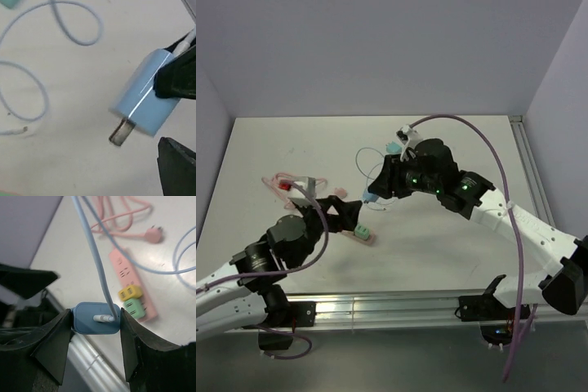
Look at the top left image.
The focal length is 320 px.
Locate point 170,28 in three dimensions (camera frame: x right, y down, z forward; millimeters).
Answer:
(162, -155, 724)

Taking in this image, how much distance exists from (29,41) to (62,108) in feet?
0.415

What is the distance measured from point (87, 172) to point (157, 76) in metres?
0.299

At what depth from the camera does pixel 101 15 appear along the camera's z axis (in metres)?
0.631

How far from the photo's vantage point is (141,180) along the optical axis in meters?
0.475

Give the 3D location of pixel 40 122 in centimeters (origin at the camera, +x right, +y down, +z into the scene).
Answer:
(-8.2, 3.5, 44.3)

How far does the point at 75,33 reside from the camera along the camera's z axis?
569 mm

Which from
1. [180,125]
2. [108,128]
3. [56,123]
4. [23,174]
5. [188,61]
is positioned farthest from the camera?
[180,125]

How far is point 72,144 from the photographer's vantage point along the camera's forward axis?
450mm

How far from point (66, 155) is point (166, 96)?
29.2cm

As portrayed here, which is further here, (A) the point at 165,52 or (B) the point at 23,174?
(B) the point at 23,174

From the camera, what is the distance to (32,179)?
39.7 cm

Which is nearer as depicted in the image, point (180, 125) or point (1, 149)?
point (1, 149)

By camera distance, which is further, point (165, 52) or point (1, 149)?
point (1, 149)

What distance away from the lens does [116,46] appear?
60.4 cm

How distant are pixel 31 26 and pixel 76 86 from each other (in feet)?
0.421

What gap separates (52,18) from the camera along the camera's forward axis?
56.0 cm

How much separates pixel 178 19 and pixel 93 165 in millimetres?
462

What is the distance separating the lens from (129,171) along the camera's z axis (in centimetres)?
47.5

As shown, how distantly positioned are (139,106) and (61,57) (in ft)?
1.215

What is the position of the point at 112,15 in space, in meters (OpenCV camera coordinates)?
(0.030, -0.166, 0.647)

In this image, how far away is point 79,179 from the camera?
42.8cm

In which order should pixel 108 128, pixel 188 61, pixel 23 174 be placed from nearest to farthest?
pixel 188 61
pixel 23 174
pixel 108 128
